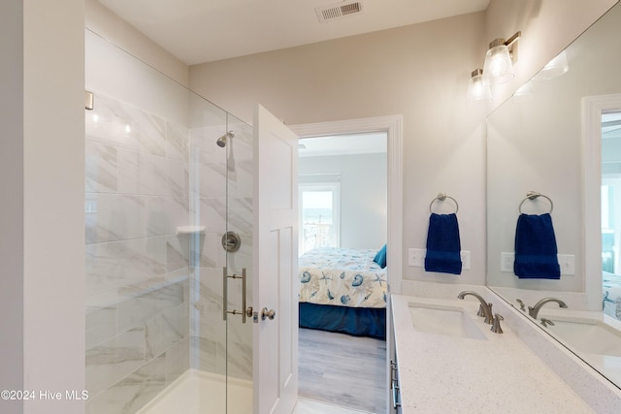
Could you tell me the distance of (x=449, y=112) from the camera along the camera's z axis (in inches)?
63.9

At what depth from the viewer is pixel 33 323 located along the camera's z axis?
448 millimetres

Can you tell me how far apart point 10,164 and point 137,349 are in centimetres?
174

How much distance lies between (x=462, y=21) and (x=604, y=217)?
1452 millimetres

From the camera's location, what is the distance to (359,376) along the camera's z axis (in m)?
2.23

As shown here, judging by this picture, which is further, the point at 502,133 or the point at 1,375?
the point at 502,133

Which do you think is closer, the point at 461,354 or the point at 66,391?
the point at 66,391

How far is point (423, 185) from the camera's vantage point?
167cm

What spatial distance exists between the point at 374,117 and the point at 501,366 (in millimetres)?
1465

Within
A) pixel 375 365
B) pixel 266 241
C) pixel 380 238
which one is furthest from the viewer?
pixel 380 238

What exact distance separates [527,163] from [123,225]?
7.50 feet

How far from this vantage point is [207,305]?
80.9 inches

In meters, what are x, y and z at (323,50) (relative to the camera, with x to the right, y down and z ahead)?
(0.09, -1.13, 1.84)

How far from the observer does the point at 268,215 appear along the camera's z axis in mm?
1381

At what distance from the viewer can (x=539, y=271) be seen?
115 cm

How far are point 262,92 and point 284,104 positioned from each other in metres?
0.22

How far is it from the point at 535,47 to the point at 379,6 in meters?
0.86

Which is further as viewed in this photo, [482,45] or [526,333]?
[482,45]

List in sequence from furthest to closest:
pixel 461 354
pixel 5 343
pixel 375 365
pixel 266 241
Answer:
pixel 375 365, pixel 266 241, pixel 461 354, pixel 5 343

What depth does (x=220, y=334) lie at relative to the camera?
2.03 metres

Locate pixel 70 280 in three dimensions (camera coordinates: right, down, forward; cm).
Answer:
(-49, 15, 51)

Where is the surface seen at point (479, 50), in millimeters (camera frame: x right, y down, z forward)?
(1054, -973, 1584)

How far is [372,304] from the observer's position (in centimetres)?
285
